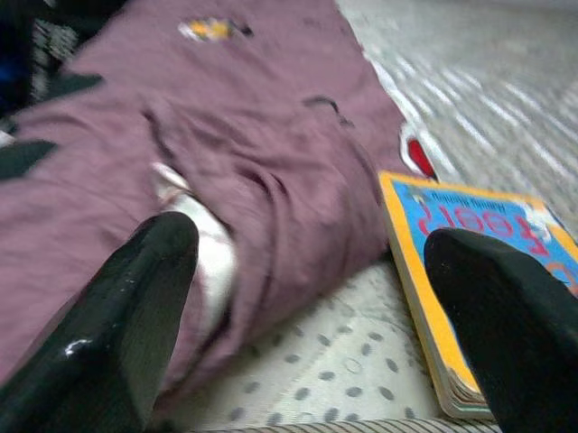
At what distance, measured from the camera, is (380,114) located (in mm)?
365

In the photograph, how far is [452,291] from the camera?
0.09 meters

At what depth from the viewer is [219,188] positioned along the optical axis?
0.19 meters

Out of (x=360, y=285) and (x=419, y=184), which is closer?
(x=360, y=285)

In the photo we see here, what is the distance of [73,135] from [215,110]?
0.412ft

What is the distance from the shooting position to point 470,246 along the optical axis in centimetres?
8.0

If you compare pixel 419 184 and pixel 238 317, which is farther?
pixel 419 184

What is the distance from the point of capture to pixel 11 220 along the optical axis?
203mm

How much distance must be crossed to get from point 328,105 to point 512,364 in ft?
1.08

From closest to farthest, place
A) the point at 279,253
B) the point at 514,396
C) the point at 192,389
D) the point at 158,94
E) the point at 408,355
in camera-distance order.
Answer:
the point at 514,396 < the point at 192,389 < the point at 279,253 < the point at 408,355 < the point at 158,94

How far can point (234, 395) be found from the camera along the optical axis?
0.584 feet

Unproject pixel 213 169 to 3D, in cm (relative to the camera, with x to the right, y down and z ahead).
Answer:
(-4.5, -2.7, 21.1)

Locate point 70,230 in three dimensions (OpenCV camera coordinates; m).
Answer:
(-0.123, 0.008, 0.203)

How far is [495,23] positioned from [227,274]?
1.02 m

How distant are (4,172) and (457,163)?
1.265ft

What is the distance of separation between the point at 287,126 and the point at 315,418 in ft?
0.59

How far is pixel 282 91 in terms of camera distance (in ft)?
1.27

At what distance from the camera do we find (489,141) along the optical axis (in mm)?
420

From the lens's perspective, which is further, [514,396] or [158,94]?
[158,94]

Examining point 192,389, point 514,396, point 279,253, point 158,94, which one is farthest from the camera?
point 158,94

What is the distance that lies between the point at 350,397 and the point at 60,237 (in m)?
0.17

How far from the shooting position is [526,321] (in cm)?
6.2

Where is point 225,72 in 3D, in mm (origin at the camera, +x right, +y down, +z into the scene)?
(-76, -166, 422)
